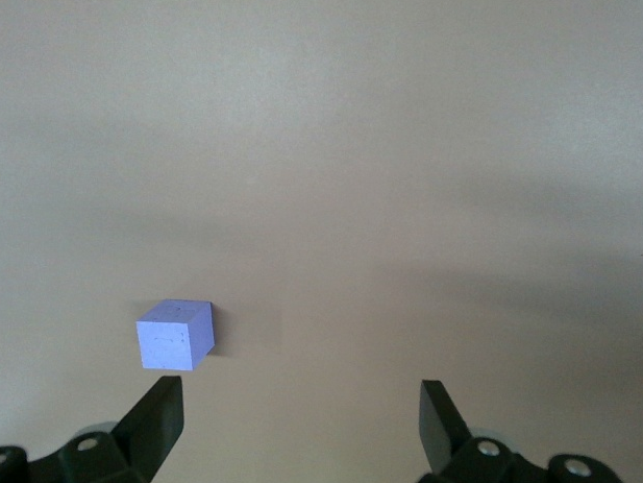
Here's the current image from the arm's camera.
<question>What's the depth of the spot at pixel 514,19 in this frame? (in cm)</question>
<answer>36.1 centimetres</answer>
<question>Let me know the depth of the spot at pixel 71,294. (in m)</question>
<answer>0.519 metres</answer>
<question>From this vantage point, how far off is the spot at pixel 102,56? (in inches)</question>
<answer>17.0 inches</answer>
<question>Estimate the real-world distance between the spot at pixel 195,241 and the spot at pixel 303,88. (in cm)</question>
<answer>21.0 centimetres</answer>
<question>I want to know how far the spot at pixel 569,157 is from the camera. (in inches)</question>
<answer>15.0 inches</answer>
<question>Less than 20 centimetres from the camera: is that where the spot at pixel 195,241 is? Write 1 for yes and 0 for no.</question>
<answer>0</answer>
